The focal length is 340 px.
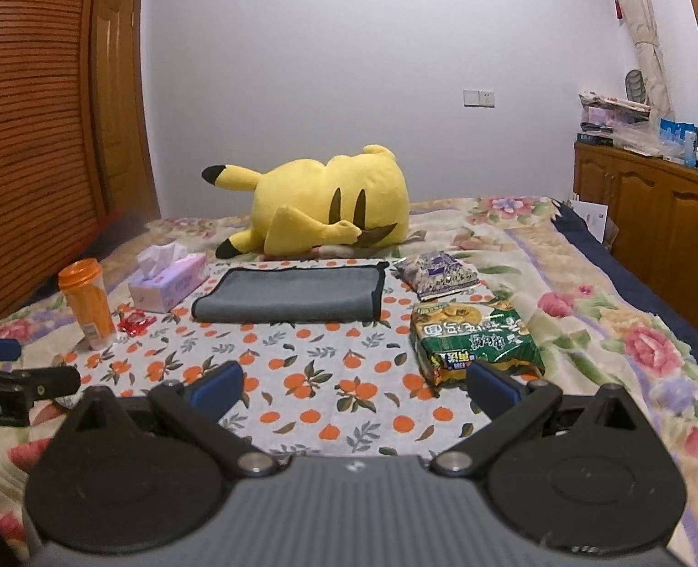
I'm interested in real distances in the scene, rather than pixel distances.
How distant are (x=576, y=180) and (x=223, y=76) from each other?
6.926 ft

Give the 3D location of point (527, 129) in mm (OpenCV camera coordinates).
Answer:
(968, -840, 1520)

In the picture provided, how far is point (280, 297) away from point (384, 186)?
356 mm

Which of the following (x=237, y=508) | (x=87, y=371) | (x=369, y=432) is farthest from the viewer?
(x=87, y=371)

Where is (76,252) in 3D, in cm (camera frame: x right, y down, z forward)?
(-82.4, -9.2, 76.9)

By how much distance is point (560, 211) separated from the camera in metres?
0.897

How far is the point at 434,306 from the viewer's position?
41.8 cm

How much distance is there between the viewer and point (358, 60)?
4.873 feet

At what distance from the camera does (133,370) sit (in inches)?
15.42

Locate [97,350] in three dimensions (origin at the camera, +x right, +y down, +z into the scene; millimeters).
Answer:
(-414, 110, 434)

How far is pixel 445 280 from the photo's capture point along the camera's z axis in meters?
0.543

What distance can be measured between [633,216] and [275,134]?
1845mm

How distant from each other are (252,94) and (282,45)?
0.325 m

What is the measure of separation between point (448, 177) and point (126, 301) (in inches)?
63.62

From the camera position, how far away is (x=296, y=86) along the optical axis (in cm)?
157.4

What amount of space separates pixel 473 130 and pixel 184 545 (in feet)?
6.194

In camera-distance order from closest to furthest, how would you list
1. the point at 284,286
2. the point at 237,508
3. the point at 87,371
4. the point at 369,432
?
the point at 237,508 < the point at 369,432 < the point at 87,371 < the point at 284,286

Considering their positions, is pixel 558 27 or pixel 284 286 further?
pixel 558 27

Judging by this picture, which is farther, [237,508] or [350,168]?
[350,168]

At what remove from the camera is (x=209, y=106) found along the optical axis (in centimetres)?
165.3

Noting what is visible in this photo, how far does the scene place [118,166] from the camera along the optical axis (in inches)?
59.83

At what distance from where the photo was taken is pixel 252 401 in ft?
1.124

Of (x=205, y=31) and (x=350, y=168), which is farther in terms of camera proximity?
(x=205, y=31)
